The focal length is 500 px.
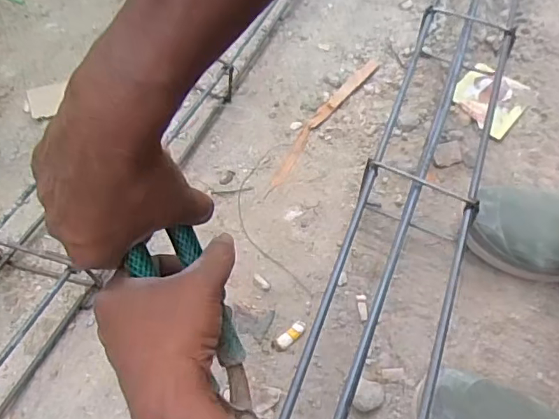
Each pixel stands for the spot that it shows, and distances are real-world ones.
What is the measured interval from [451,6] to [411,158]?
0.34m

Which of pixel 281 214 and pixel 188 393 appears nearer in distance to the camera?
pixel 188 393

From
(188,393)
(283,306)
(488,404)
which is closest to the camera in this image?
(188,393)

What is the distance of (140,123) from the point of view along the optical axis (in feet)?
0.82

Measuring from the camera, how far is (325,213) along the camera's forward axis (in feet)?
1.92

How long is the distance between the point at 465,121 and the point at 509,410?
1.231ft

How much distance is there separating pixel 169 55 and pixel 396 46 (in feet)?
1.87

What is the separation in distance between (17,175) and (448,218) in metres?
0.51

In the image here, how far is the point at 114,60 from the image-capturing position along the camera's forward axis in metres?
0.24

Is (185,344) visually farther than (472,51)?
No

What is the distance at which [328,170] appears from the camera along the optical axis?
24.30 inches

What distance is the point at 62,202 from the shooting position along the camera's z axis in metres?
0.28

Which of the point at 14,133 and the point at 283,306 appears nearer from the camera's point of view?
the point at 283,306

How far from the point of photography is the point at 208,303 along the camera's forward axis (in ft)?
1.02

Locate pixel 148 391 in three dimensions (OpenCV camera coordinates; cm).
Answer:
(-7.1, 9.9, 27.3)

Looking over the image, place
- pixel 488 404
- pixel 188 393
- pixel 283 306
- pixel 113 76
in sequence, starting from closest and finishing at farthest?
1. pixel 113 76
2. pixel 188 393
3. pixel 488 404
4. pixel 283 306

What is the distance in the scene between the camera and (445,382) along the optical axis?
0.43 meters

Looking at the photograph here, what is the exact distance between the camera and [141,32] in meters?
0.24

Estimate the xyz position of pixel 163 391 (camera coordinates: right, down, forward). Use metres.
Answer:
(-0.061, 0.096, 0.265)

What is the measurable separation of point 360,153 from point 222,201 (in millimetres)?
186

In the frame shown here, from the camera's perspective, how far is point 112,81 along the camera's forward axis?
9.48 inches

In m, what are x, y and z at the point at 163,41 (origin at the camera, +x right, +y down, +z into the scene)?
(-0.055, -0.080, 0.236)

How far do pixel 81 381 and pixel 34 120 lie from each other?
0.34m
